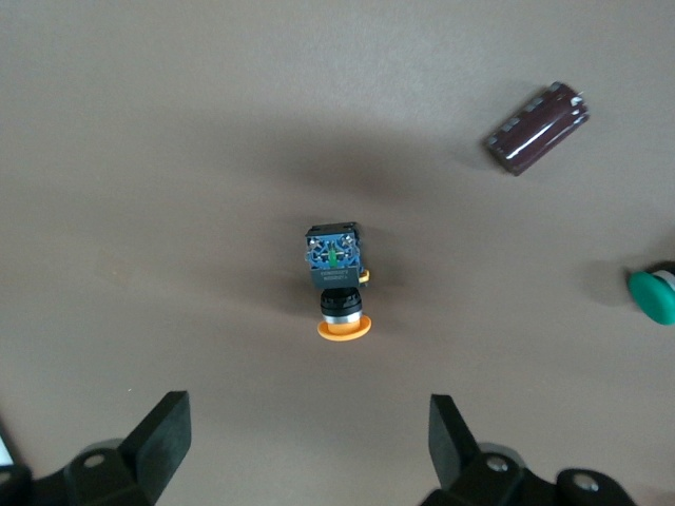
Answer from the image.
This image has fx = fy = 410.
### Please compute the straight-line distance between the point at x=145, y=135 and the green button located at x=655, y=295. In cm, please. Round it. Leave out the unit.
36

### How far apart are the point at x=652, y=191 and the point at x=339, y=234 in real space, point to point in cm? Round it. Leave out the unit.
21

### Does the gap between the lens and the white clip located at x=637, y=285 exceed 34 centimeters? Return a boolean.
Not in the image.

